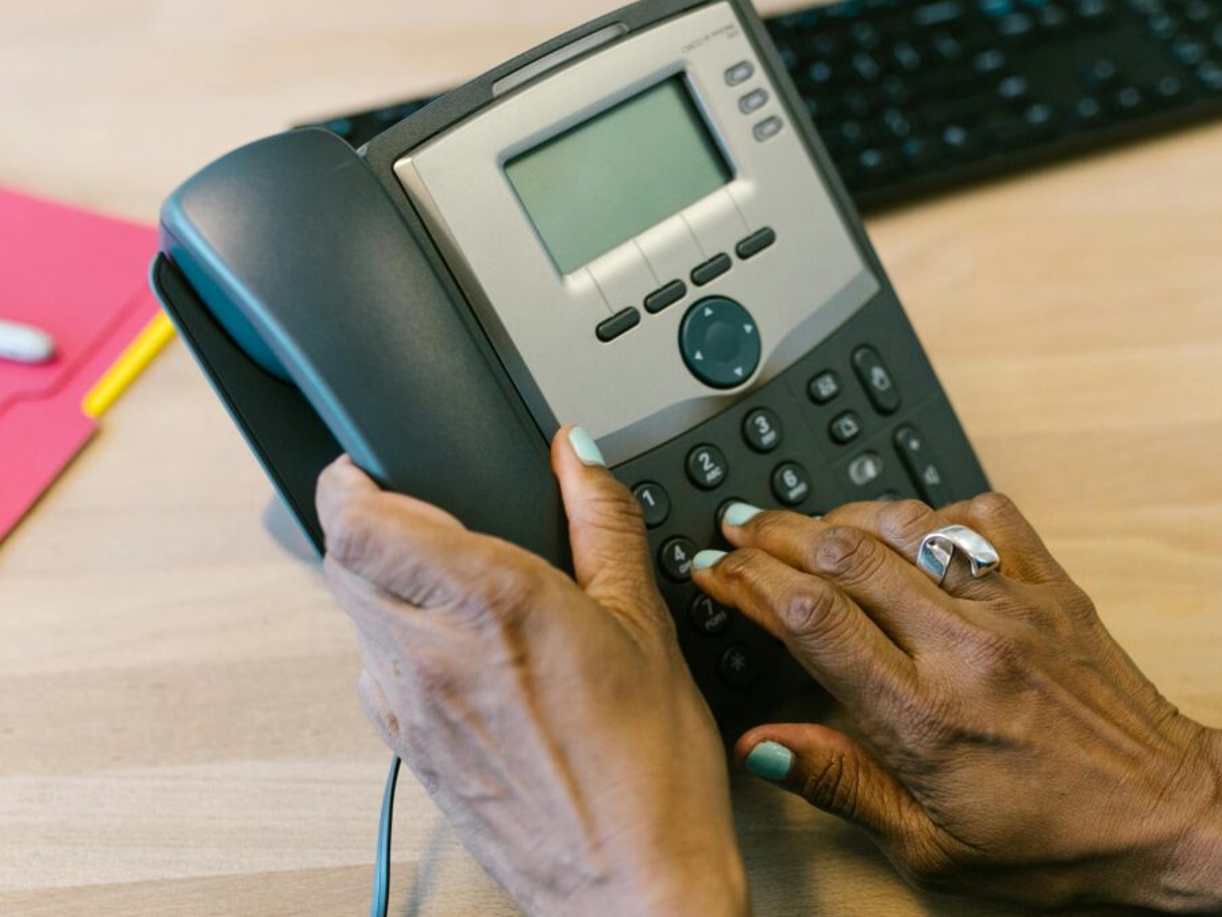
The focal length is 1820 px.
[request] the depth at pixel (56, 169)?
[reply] Maybe 65.9 centimetres.
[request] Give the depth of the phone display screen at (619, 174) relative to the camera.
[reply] That's 50.9 centimetres.
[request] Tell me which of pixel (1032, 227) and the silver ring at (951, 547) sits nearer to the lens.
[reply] The silver ring at (951, 547) is the nearer one.
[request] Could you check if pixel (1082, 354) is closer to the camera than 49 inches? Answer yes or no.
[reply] Yes
